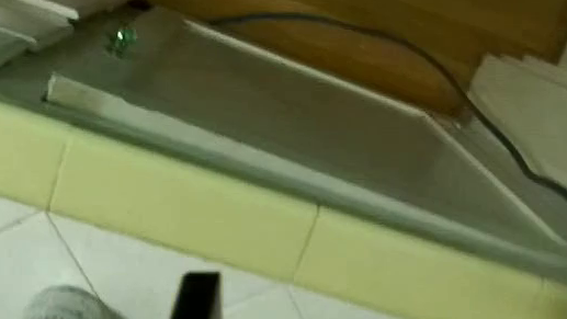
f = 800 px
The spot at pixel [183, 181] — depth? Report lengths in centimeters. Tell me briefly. Looking through the camera, the spot at pixel [183, 181] is about 48.2 centimeters away.
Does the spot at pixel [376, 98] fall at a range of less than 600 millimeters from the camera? No
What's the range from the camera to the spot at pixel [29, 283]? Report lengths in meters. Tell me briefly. Looking through the camera, the spot at pixel [29, 283] is about 0.496 meters away.
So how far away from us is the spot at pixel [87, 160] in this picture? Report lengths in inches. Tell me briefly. From the viewpoint of this photo, the spot at pixel [87, 160] is 18.7 inches away.
